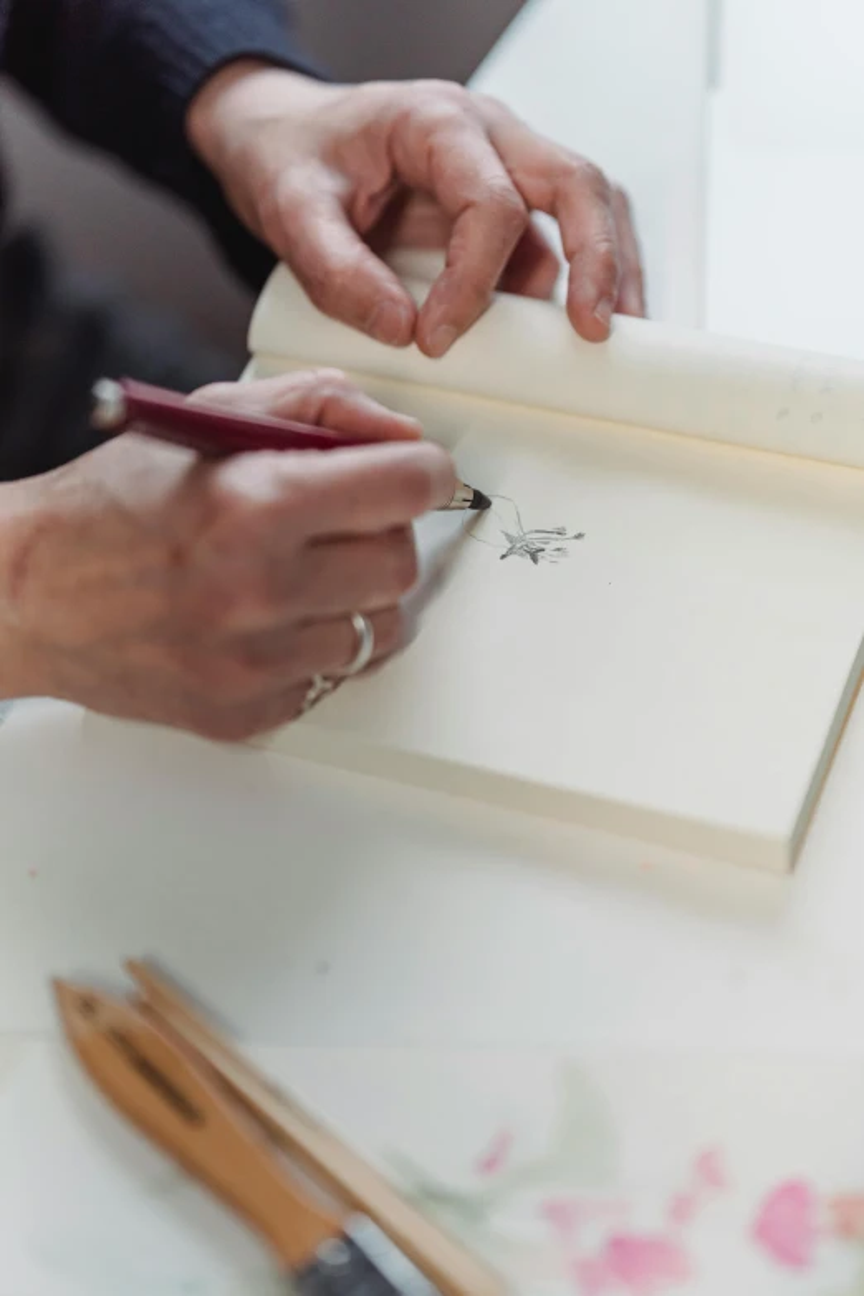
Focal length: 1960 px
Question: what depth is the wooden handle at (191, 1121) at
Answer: ~22.0 inches

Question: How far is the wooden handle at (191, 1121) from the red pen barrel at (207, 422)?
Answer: ~8.0 inches

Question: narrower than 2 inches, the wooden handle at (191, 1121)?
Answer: yes

